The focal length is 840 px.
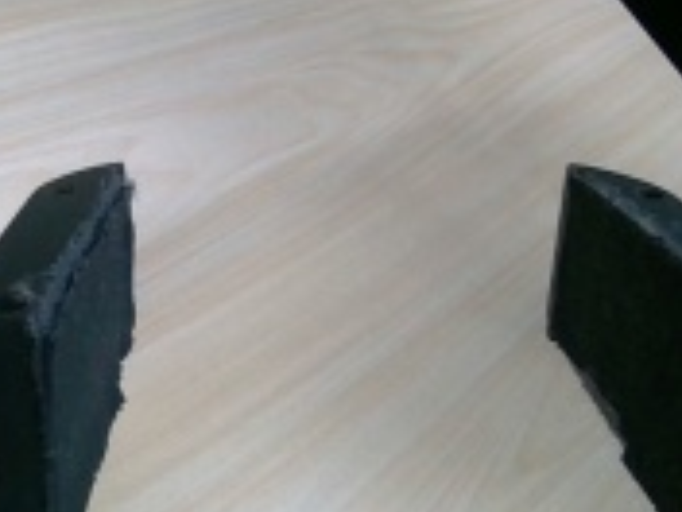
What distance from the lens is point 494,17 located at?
1.620 feet

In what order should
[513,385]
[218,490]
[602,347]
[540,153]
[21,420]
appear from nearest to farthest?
[21,420]
[602,347]
[218,490]
[513,385]
[540,153]

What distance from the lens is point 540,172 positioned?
449 millimetres

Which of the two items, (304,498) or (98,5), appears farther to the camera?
(98,5)

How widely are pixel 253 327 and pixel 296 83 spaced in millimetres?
125

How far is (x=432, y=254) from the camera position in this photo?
0.377 metres

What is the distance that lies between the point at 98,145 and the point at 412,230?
14.4 centimetres

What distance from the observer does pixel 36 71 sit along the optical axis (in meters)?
0.300

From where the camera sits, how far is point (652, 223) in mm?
84

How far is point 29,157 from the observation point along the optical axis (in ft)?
0.932

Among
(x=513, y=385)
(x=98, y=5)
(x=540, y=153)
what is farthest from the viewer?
(x=540, y=153)

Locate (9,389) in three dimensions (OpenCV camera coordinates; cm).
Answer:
(-2.8, 1.1, 6.9)

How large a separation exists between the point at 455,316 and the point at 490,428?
1.89 inches

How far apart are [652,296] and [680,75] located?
0.557 m

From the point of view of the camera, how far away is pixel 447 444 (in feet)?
1.099

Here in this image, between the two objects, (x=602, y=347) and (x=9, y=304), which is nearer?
(x=9, y=304)

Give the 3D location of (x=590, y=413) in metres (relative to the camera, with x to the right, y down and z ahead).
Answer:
(0.109, 0.068, 0.388)

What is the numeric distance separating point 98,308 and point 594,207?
5.4 centimetres

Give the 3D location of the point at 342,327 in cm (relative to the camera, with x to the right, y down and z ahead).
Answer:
(0.0, 2.7, 33.0)

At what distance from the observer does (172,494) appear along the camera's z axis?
0.265 meters

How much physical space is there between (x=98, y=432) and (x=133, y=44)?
273 mm

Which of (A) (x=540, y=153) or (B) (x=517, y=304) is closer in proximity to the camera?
(B) (x=517, y=304)

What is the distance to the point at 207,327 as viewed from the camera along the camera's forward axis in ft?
0.974
